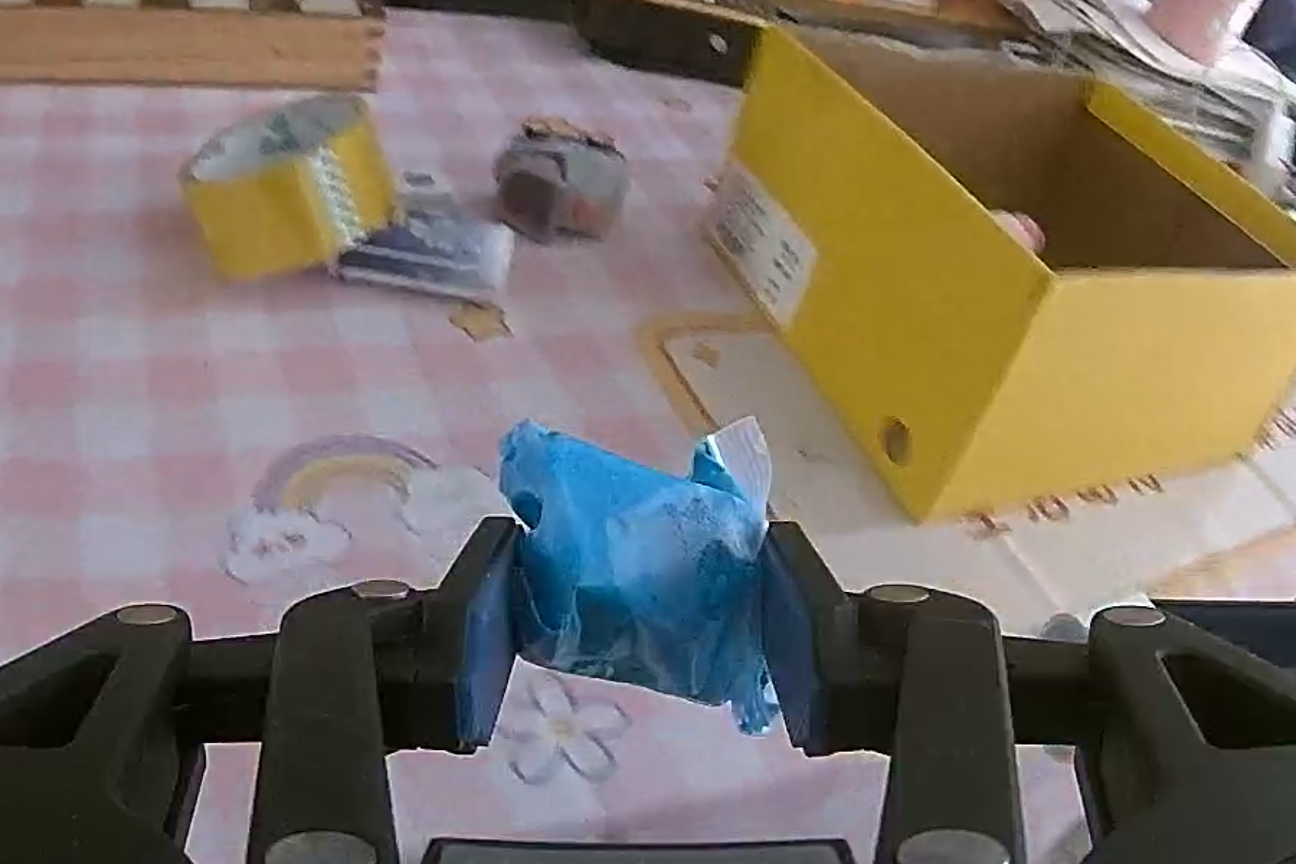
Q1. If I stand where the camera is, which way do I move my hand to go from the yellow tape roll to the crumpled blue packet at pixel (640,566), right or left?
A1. right

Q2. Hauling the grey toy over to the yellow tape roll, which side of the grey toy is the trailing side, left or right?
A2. right

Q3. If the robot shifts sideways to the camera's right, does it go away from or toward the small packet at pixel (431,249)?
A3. away from

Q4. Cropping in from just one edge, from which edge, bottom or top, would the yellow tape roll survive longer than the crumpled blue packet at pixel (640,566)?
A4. bottom

